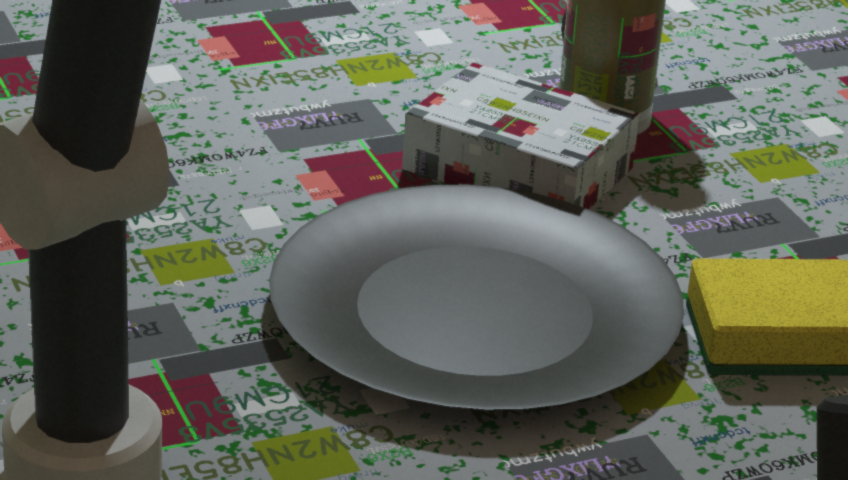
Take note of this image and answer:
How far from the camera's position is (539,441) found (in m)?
1.064

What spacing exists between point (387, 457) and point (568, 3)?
1.233 feet

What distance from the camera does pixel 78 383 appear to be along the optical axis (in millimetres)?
968

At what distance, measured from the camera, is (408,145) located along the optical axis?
4.180 feet

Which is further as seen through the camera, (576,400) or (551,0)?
(551,0)

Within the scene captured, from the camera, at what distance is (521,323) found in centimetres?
114.5

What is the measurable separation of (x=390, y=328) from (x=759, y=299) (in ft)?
0.622

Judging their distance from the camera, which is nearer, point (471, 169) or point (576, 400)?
point (576, 400)

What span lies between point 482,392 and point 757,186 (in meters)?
0.293

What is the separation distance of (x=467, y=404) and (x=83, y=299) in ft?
0.684

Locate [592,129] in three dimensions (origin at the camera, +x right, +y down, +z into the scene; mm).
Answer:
(96, -63, 1260)

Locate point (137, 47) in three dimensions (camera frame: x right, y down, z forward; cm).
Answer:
(-11.3, -7.6, 86.9)

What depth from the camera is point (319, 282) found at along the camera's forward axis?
1.154 metres

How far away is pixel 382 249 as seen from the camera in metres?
1.194

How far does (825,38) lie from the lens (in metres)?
1.469

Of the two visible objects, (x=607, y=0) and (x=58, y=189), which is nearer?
(x=58, y=189)

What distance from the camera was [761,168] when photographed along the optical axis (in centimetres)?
131.1
